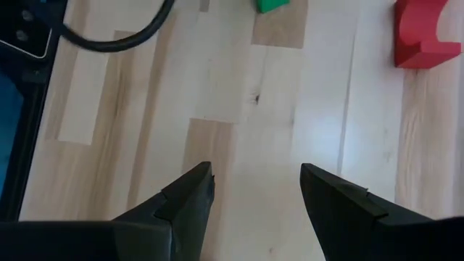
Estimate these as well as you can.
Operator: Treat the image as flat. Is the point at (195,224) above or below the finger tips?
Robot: below
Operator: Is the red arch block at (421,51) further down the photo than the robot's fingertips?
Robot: no
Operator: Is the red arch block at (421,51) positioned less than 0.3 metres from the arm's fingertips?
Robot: yes
